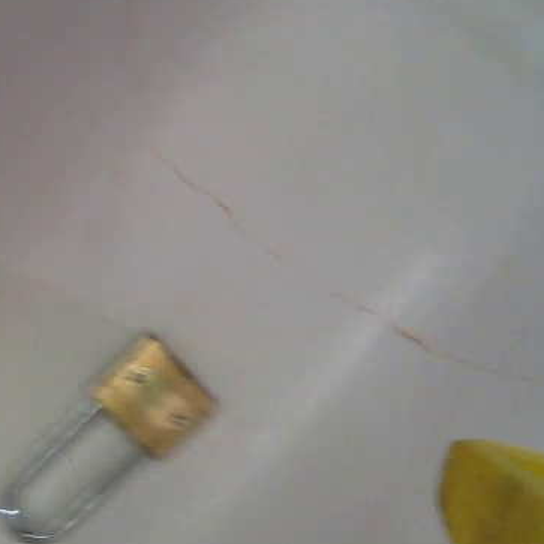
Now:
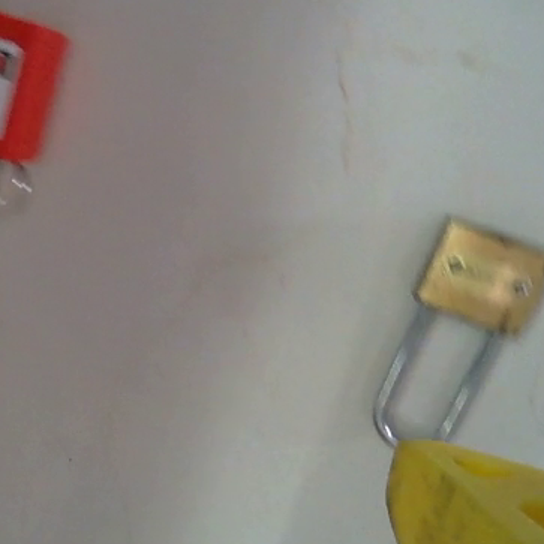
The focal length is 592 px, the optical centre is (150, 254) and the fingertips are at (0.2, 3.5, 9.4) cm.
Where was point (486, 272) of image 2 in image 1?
[159, 393]
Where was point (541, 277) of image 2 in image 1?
[200, 417]
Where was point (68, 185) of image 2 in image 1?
out of view
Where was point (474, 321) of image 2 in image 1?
[131, 434]
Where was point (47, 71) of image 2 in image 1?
out of view
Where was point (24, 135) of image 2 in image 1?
out of view
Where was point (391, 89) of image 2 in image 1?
[156, 197]
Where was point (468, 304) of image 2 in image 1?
[132, 416]
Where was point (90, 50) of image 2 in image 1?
out of view
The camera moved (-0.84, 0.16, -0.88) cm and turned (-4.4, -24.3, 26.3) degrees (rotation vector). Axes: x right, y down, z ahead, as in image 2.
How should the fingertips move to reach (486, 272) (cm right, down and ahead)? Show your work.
In image 1: (159, 393)
Lens distortion: small, but the point shifts too little to triangulate reliably
Depth: about 16.6 cm
Right of the camera = (x - centre x) * depth / focal length = (486 - 150) * 16.6 / 592 = 9.4 cm
Down from the camera = (y - centre y) * depth / focal length = (272 - 254) * 16.6 / 592 = 0.5 cm
Offset = (right, down, depth) - fingertips = (9.4, 0.5, 16.6) - (0.2, 3.5, 9.4) = (9.2, -3.0, 7.2) cm
Between the fingers? no
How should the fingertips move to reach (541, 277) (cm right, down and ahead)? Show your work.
In image 1: (200, 417)
Lens distortion: small
Corrected for the turn = (200, 417) rotated by (4.4, 24.3, -26.3) degrees = (539, 285)
Shift in y = 285 - 277 = 8 px, too small to triangulate
Depth: about 16.3 cm
Right of the camera = (x - centre x) * depth / focal length = (541 - 150) * 16.3 / 592 = 10.8 cm
Down from the camera = (y - centre y) * depth / focal length = (277 - 254) * 16.3 / 592 = 0.6 cm
Offset = (right, down, depth) - fingertips = (10.8, 0.6, 16.3) - (0.2, 3.5, 9.4) = (10.6, -2.9, 6.9) cm
Between the fingers? no
